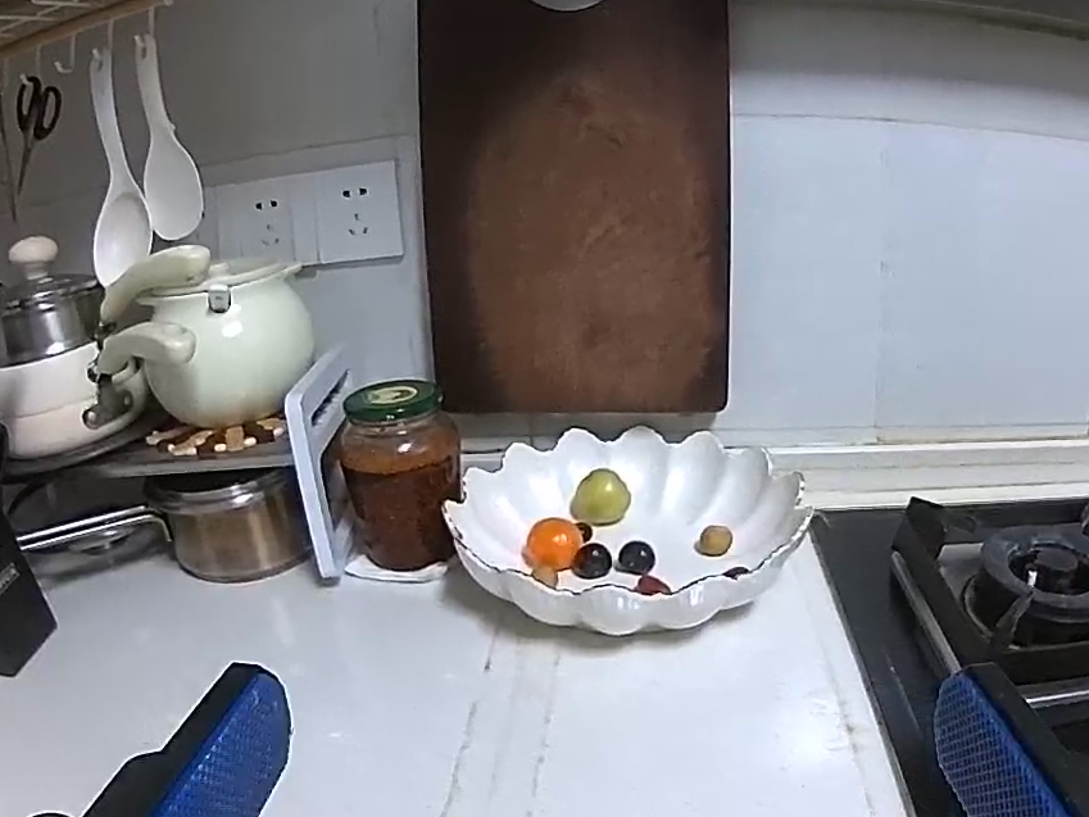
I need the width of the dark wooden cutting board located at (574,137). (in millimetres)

266 millimetres

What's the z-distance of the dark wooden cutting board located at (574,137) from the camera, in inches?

24.8 inches

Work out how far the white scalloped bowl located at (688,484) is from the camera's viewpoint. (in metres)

0.719 metres

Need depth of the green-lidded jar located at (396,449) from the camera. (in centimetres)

60.8 centimetres

